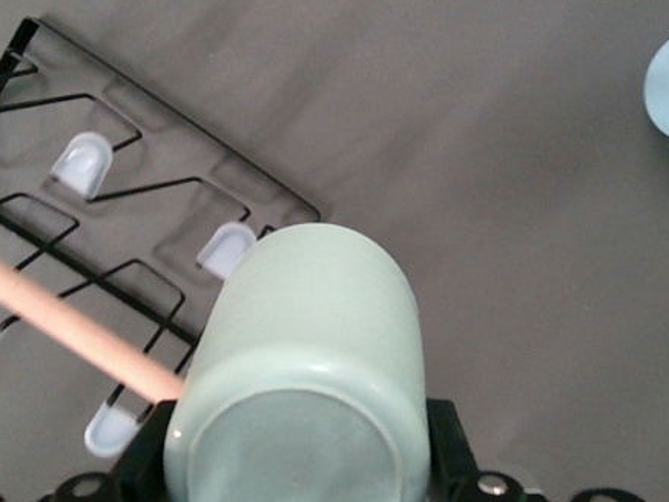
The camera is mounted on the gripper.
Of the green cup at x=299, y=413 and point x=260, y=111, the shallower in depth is the green cup at x=299, y=413.
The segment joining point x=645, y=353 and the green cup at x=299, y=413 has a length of 40.5 centimetres.
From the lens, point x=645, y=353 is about 44.8 centimetres away.
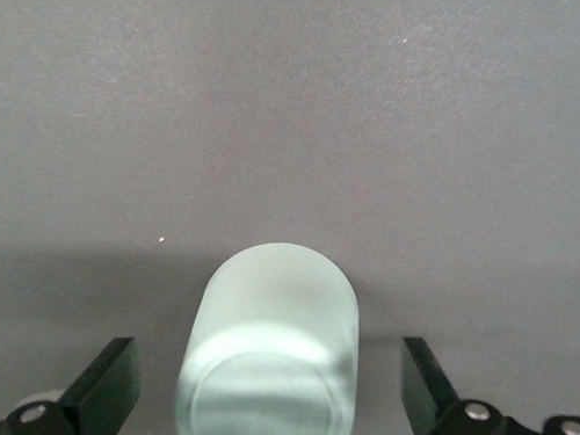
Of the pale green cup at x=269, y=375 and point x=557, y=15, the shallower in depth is the pale green cup at x=269, y=375.
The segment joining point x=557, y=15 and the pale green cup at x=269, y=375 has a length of 20.3 centimetres.
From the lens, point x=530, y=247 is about 21.5 centimetres away.
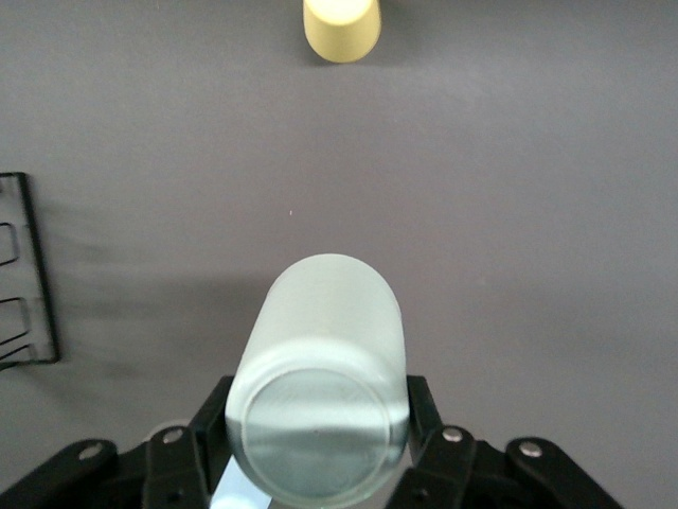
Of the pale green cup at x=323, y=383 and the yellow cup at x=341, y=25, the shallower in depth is the pale green cup.
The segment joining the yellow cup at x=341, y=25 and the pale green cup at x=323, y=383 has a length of 31.2 centimetres.
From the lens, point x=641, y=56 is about 40.7 centimetres away.
